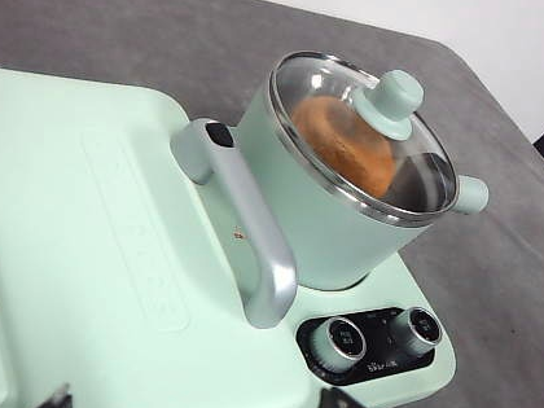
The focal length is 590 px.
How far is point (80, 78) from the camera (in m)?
0.541
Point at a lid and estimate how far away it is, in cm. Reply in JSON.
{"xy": [364, 135], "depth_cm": 40.8}
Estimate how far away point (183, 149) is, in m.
0.388
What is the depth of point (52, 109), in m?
0.373
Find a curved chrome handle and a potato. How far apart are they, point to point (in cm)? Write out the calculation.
Curved chrome handle: pixel (250, 233), depth: about 33.4 cm
Potato: pixel (341, 144), depth: about 41.3 cm
Gap in the image plane: about 9.7 cm
Depth gap = 41.3 - 33.4 = 7.9 cm
Distance = sqrt(gap in the image plane^2 + depth gap^2) = sqrt(9.7^2 + 7.9^2) = 12.5 cm
